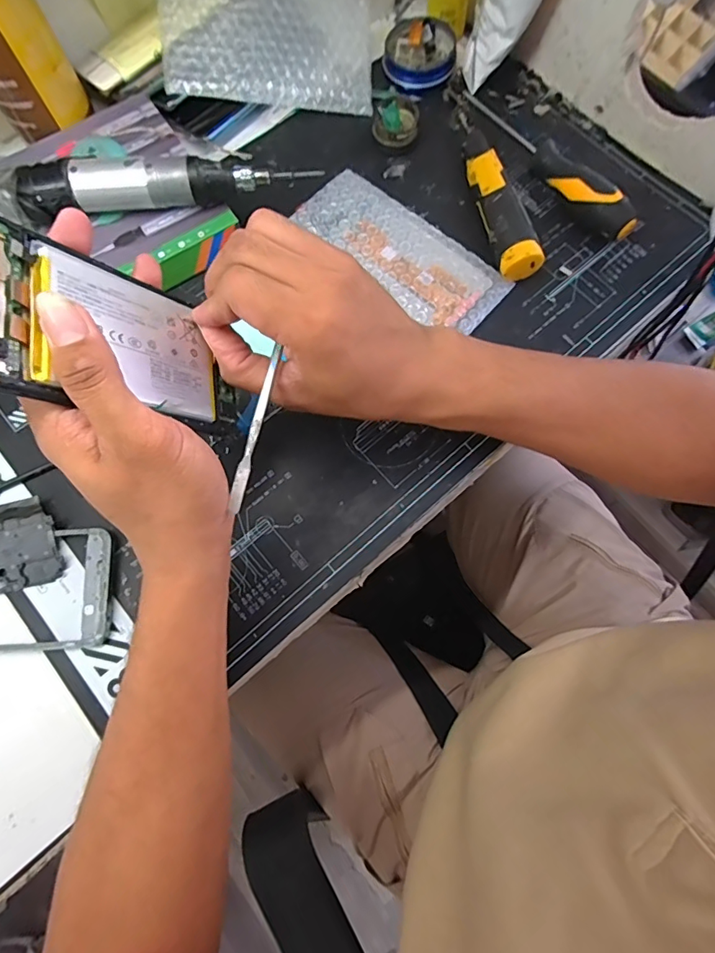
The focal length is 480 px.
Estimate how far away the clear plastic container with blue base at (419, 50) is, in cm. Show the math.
Edge pixels: (418, 17), (418, 94)
Real size across the line of sight ≈ 6.9 cm
Size in the image = 94 − 17 = 77 px
Depth = focal length × real size ÷ size in the image = 480 × 6.9 ÷ 77 = 43.0 cm
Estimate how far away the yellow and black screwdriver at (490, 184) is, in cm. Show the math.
Edge pixels: (450, 86), (525, 280)
Real size across the line of sight ≈ 16.8 cm
Size in the image = √((525 − 450)² + (280 − 86)²) = 208 px
Depth = focal length × real size ÷ size in the image = 480 × 16.8 ÷ 208 = 38.8 cm
